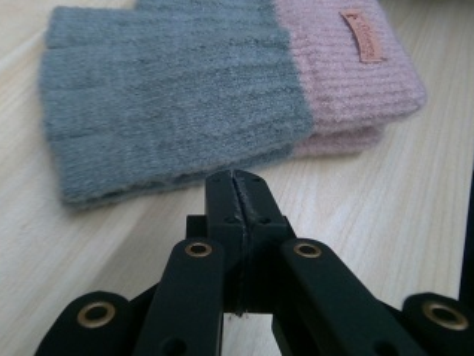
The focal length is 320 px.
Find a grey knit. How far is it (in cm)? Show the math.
Location: (172, 103)
Edge pixels: (43, 113), (398, 40)
Size in the image = √((398 − 43)² + (113 − 40)²) = 362 px
Real size ≈ 15.6 cm
Depth = focal length × real size / size in the image = 320 × 15.6 / 362 = 13.8 cm
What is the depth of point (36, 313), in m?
0.108
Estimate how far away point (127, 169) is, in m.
0.127
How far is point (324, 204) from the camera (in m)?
0.148
